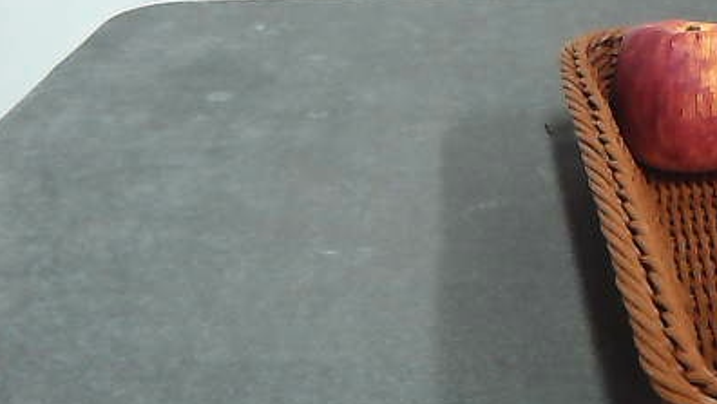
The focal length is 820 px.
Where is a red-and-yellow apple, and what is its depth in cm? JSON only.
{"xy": [692, 86], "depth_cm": 36.1}
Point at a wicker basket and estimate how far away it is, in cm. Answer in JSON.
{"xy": [716, 252], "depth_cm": 34.5}
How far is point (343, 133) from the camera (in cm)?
48.1
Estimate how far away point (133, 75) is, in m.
0.587
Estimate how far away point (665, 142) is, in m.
0.376
